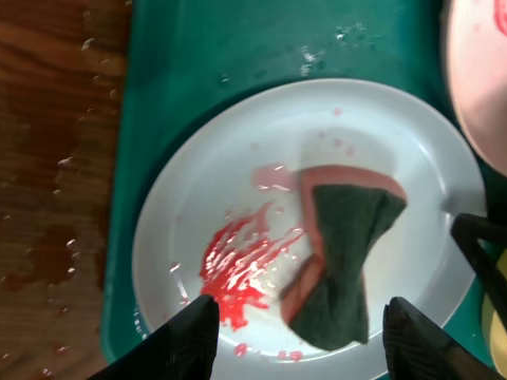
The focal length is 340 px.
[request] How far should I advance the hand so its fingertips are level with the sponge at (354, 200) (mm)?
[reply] 69 millimeters
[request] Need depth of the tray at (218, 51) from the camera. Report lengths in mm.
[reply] 150 millimeters
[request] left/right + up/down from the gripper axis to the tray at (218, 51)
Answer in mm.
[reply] left: 36 millimeters, up: 61 millimeters
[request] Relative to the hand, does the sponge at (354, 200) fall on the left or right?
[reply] right
